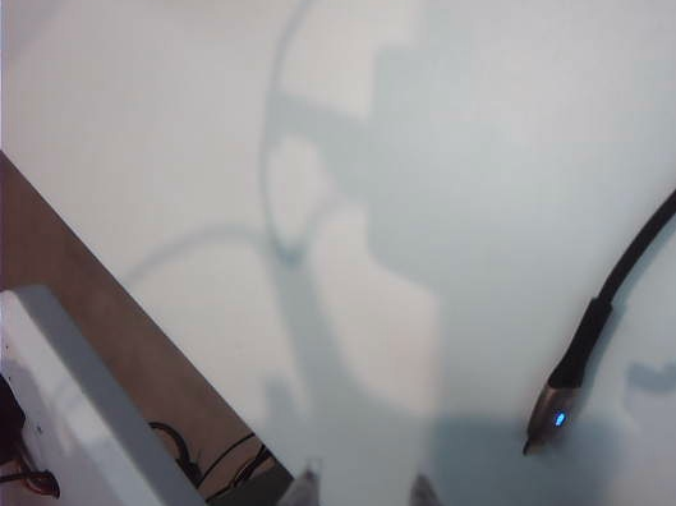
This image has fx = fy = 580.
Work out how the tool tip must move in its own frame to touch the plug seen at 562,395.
Right 4.7 centimetres, down 3.2 centimetres, forward 5.1 centimetres

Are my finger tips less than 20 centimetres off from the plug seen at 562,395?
Yes

